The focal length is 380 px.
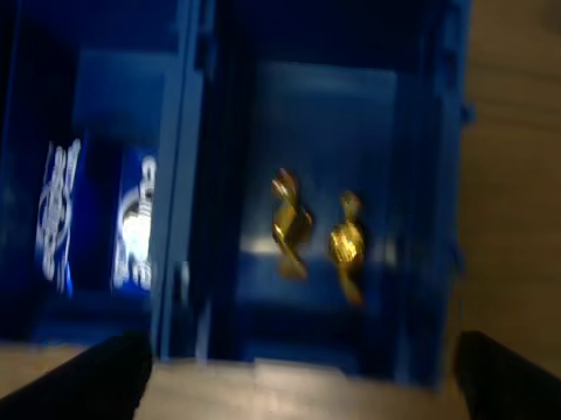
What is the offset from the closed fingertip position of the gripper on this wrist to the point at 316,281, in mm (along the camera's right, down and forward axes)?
(13, 9, 115)

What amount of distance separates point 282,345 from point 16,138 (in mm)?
161

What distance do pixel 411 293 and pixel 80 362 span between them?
125 mm

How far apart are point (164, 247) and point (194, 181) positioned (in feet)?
0.09

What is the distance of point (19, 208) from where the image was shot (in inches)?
7.59

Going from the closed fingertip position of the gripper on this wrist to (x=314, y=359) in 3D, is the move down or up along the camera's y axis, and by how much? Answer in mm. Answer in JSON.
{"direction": "down", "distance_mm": 41}

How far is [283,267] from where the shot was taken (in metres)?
0.22

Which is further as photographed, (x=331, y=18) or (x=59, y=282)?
(x=59, y=282)

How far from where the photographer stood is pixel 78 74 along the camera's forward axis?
8.91 inches

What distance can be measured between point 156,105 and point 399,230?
0.15 m

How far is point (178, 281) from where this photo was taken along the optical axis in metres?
0.14

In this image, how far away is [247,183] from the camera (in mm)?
219

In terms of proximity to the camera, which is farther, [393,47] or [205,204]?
[393,47]

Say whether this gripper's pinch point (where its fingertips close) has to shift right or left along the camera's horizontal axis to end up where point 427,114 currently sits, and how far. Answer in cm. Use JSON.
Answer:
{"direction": "right", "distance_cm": 5.3}

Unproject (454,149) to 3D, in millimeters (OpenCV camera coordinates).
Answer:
(62, -22, 133)

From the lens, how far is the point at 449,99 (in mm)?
134

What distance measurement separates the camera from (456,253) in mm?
135

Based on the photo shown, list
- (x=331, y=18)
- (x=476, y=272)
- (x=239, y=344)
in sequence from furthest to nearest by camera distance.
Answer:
(x=476, y=272) > (x=239, y=344) > (x=331, y=18)

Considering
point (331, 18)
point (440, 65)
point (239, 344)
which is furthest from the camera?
point (239, 344)

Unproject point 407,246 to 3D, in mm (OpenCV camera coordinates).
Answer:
(57, 17, 169)

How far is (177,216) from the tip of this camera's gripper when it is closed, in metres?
0.07

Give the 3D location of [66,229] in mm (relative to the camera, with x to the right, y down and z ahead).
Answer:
(-102, 9, 189)

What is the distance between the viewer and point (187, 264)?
5.59 inches

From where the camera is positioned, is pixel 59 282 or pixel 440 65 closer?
pixel 440 65

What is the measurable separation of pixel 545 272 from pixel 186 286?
0.20 metres

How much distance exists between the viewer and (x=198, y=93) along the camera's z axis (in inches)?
5.56

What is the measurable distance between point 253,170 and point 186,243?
8.8cm
